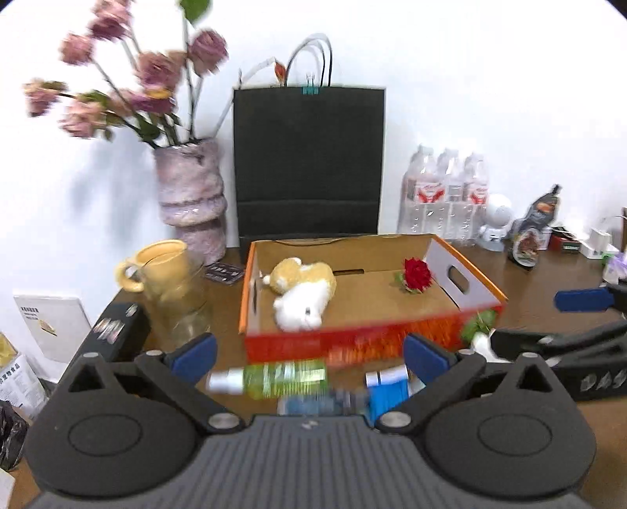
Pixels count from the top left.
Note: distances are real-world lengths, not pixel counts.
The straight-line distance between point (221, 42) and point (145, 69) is 11 centimetres.
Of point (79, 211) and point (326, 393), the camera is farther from point (79, 211).
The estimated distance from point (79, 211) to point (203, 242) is 40 centimetres.
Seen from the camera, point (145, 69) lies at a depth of 28 centimetres.
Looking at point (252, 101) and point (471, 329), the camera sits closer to point (471, 329).
